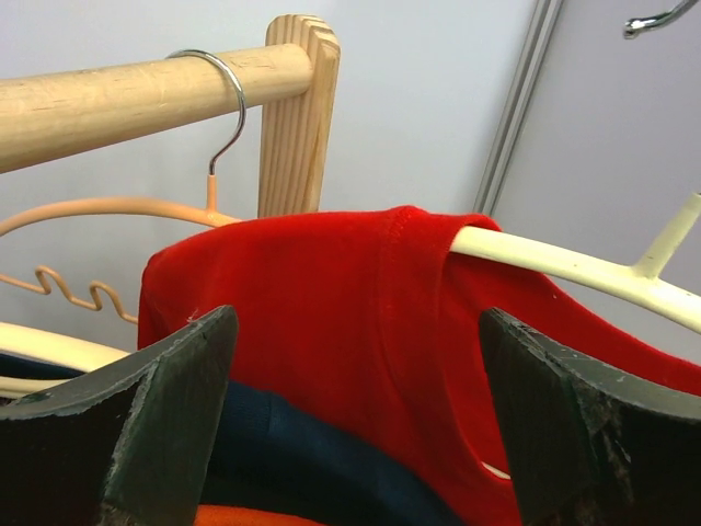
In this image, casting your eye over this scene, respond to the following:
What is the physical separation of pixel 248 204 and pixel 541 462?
0.461 m

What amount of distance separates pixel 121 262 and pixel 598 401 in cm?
47.6

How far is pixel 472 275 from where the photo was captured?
151 mm

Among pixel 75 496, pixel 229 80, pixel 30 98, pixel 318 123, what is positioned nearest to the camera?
pixel 75 496

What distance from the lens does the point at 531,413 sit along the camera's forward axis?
104 mm

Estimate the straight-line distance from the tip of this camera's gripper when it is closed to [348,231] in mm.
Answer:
33

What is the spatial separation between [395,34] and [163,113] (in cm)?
41.8

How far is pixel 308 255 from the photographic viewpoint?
171mm

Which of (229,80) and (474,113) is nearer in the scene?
(229,80)

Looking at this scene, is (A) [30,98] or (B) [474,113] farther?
(B) [474,113]

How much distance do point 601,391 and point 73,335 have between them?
52.2cm

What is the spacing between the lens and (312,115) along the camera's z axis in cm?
26.3

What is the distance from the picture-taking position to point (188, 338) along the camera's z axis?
4.47 inches

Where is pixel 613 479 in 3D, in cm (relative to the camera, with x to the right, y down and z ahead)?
(4.3, 3.6, 7.1)

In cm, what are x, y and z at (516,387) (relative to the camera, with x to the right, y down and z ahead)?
(4.3, 3.3, 11.4)

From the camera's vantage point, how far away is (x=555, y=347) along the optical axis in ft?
0.342

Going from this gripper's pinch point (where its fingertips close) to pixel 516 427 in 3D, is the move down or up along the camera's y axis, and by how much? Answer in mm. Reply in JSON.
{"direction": "down", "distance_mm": 25}

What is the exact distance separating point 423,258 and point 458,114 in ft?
1.910

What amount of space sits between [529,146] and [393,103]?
0.285m

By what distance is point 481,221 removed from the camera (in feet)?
0.473

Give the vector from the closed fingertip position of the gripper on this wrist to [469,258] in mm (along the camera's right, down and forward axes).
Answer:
(39, -21, 0)

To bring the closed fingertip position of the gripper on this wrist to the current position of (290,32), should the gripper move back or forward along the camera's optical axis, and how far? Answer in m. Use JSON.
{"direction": "forward", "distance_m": 0.094}

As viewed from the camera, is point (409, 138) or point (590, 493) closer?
point (590, 493)

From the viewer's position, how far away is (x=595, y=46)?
1.974ft

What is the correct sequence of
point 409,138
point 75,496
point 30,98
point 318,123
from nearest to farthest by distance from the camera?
point 75,496 → point 30,98 → point 318,123 → point 409,138

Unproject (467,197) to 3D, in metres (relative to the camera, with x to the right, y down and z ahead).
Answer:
(0.208, -0.124, 0.802)

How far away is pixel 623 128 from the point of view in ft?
1.965
